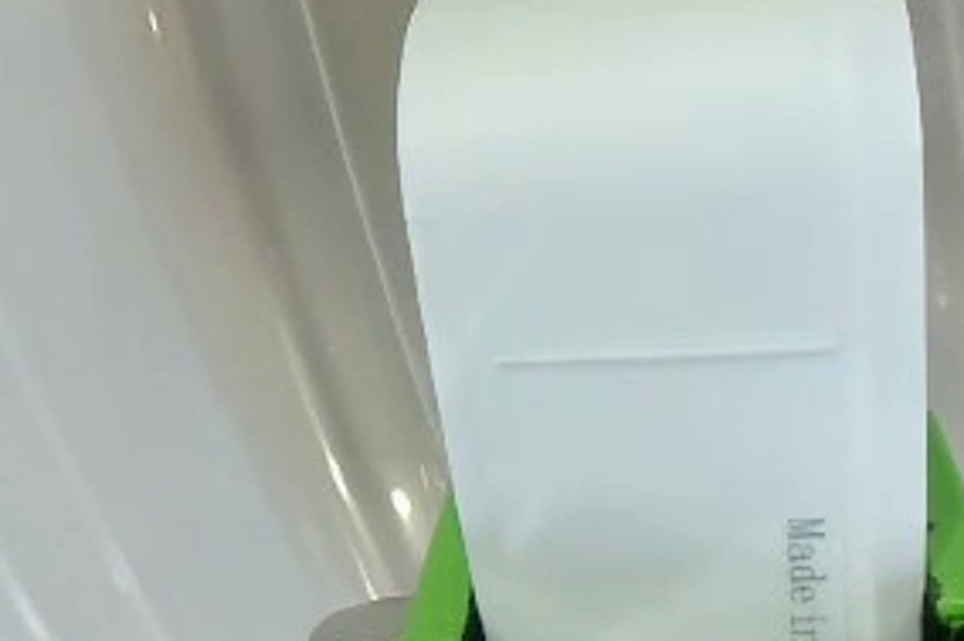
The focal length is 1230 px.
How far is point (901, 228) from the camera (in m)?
0.107
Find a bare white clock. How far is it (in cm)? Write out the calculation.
Location: (670, 344)
Opposite edges: (444, 438), (924, 399)
Size in the image = √((924 − 444)² + (438 − 399)²) = 482 px
Actual size ≈ 4.6 cm
Distance from the camera = focal length × actual size ÷ size in the image = 1230 × 4.6 ÷ 482 = 11.7 cm
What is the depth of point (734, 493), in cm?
11.5
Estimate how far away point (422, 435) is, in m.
0.252
